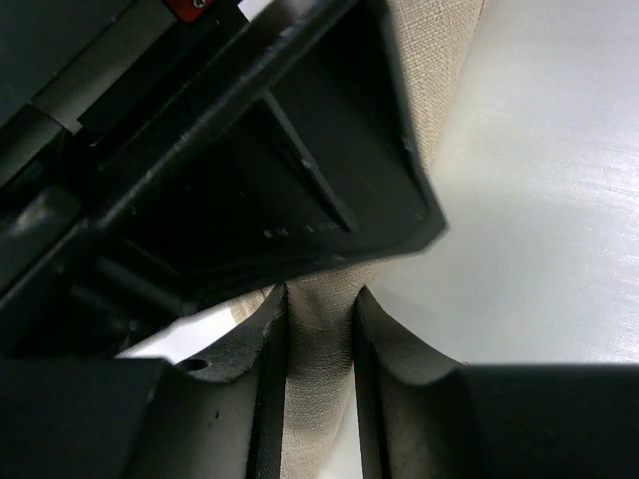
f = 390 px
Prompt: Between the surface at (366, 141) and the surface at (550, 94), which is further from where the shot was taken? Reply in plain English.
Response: My answer is the surface at (550, 94).

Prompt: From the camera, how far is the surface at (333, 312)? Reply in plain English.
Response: 5.0 inches.

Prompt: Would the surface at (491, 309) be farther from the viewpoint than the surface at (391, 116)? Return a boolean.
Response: true

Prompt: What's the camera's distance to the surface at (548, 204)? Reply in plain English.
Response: Its depth is about 4.7 inches.

